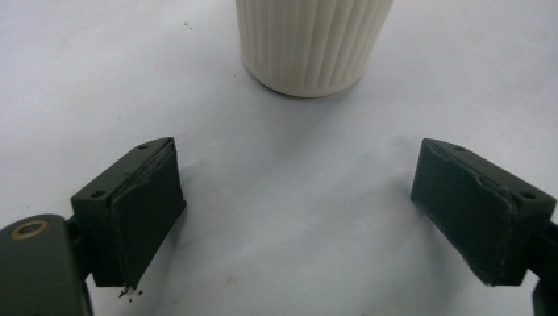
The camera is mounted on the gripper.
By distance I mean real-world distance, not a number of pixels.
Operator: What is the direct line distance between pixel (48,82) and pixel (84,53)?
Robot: 2.0 cm
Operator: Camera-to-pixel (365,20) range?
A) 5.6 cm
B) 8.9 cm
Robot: B
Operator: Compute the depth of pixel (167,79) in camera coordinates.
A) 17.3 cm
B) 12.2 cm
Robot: B
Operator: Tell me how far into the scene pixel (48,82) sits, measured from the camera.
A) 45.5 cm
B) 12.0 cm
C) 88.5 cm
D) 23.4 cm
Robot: B
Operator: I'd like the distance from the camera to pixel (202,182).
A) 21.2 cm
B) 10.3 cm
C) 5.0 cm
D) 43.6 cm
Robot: B
